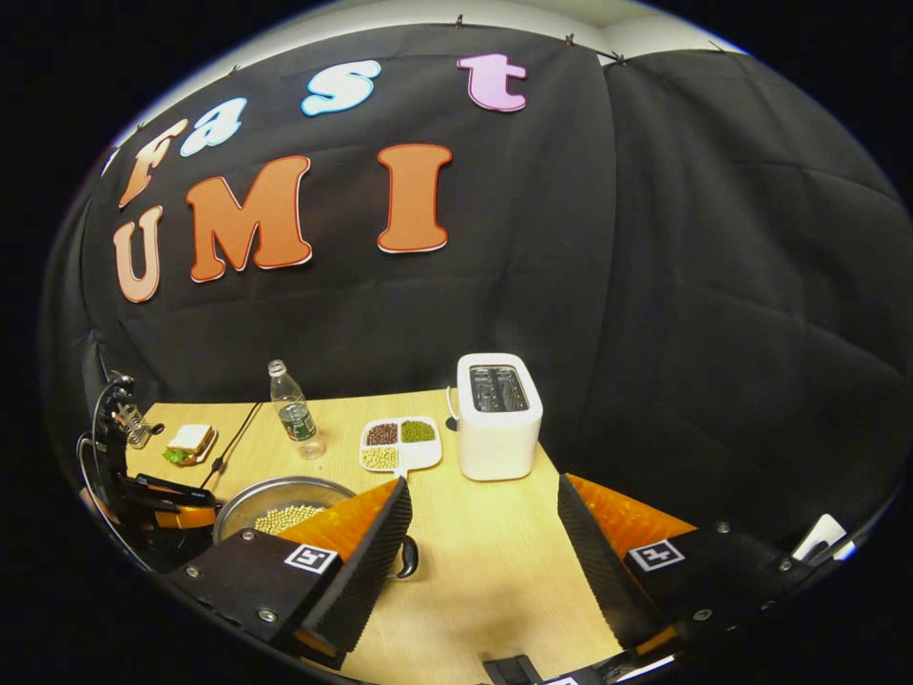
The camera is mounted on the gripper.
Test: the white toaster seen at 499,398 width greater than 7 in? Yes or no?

No.

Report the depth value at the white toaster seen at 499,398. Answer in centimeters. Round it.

44

